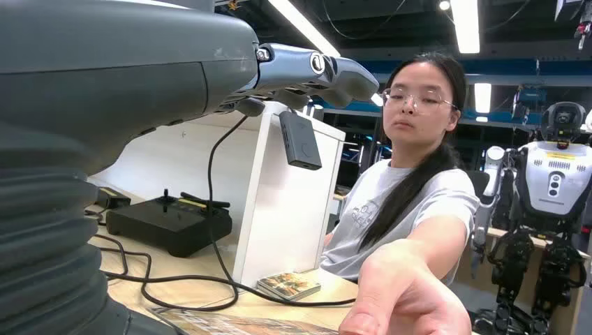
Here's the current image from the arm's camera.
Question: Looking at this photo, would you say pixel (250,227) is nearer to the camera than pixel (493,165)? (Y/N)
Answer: Y.

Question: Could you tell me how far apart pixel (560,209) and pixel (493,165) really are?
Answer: Straight-line distance, pixel (560,209) to pixel (493,165): 0.38 m.

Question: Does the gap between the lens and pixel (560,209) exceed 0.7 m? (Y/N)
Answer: Y.

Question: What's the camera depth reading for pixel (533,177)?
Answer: Seen from the camera, pixel (533,177) lies at a depth of 1.60 m.

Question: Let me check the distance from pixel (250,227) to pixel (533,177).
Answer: Pixel (250,227) and pixel (533,177) are 1.80 m apart.

